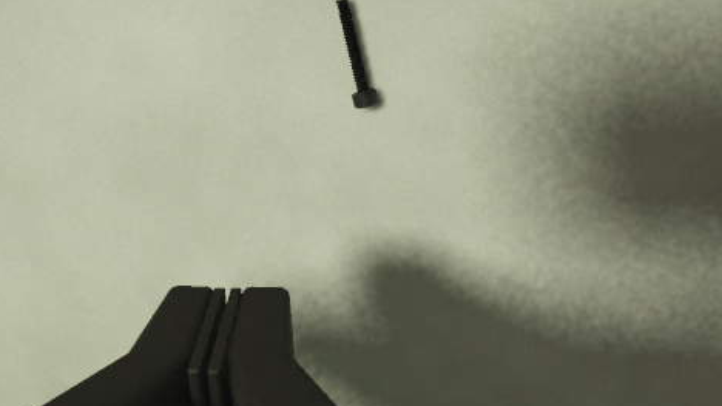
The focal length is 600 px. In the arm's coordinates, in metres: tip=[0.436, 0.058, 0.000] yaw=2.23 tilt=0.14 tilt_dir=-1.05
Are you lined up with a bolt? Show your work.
Bolt: pixel (363, 90)
Spot straight below the gripper: (304, 181)
Error right in the image ~ 0.015 m
Error up in the image ~ 0.025 m
Image right, in the arm's axes = (cos(yaw), sin(yaw)) = (cos(2.23), sin(2.23)) = (-0.612, 0.790)
Image up, in the arm's axes = (-sin(yaw), cos(yaw)) = (-0.790, -0.612)
Move = error right * image right + error up * image up = 0.015 * (-0.612, 0.790) + 0.025 * (-0.790, -0.612) = (-0.029, -0.003) m
New position = tip + move = (0.436, 0.058) + (-0.029, -0.003) = (0.407, 0.055) m
Distance to move = sqrt((-0.029)**2 + (-0.003)**2) = 0.029 m
Lined up (within 0.02 m)? 0.029 >= 0.02, so no
